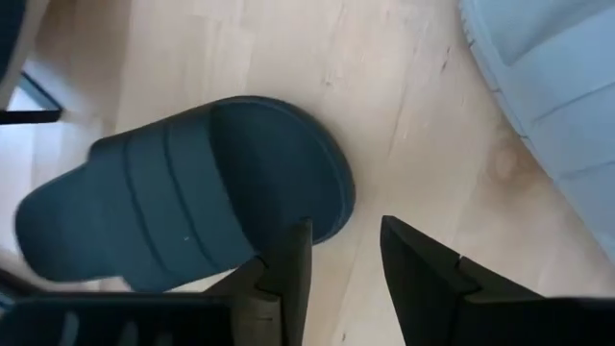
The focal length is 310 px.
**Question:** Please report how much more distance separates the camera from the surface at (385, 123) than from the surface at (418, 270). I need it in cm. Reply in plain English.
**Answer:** By about 10.0 centimetres.

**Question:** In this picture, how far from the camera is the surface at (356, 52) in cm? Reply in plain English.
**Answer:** Around 17.1 centimetres.

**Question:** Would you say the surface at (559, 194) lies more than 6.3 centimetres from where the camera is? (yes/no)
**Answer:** Yes

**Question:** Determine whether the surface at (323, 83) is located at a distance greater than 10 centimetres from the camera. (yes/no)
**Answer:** Yes

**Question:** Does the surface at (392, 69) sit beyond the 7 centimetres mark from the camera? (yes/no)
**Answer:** Yes

